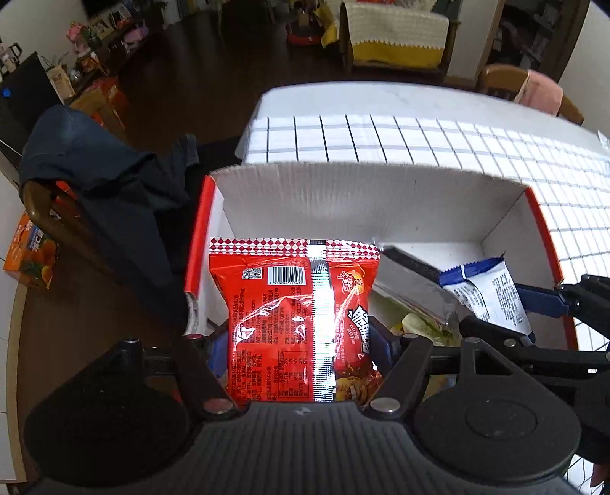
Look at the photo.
Q1. What distance separates pixel (174, 175) from the camera in meters?
A1. 0.670

Q2. Quick one: pixel (333, 28) nearer the lens than pixel (385, 120)?
A2. no

Q3. camera to pixel (453, 254) distance pls
Answer in meters.
A3. 0.281

Q4. how much farther is pixel (203, 40) compared to pixel (87, 88)
Answer in meters.
A4. 0.782

Q5. camera to pixel (159, 243) distance pls
Answer in meters.
A5. 0.616

Q6. need distance pixel (203, 40) to pixel (333, 28)
Answer in meters.
A6. 1.600

